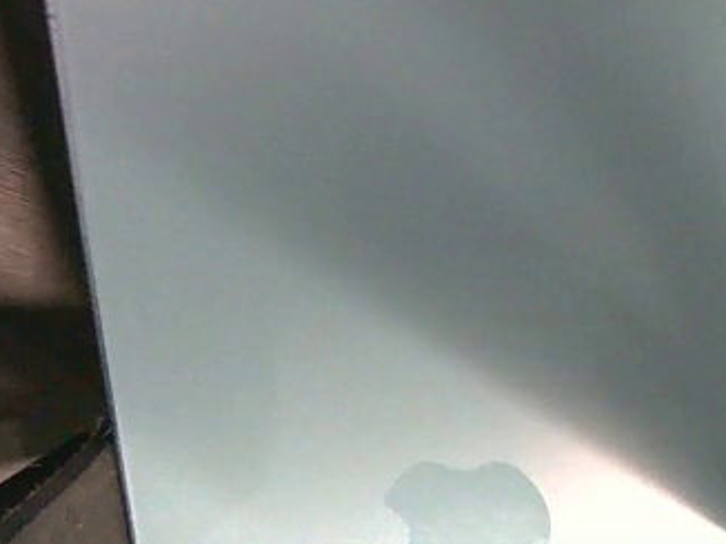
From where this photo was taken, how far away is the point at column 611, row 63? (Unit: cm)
Relative to the camera, the point at column 611, row 63 sits at a depth of 6.6 centimetres.
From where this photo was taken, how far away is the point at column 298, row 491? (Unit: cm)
Relative to the camera, the point at column 298, row 491 sits at a depth of 8.9 centimetres.
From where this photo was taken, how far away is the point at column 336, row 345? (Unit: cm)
Relative to the camera, the point at column 336, row 345 sits at a depth of 8.0 centimetres.
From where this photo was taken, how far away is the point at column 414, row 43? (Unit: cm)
Relative to the camera, the point at column 414, row 43 sits at a depth of 6.6 centimetres.
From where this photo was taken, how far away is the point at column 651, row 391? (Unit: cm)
Relative to the camera, the point at column 651, row 391 sits at a depth of 8.2 centimetres.
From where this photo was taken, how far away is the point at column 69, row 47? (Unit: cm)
Relative to the camera, the point at column 69, row 47 sits at a depth of 6.9 centimetres.
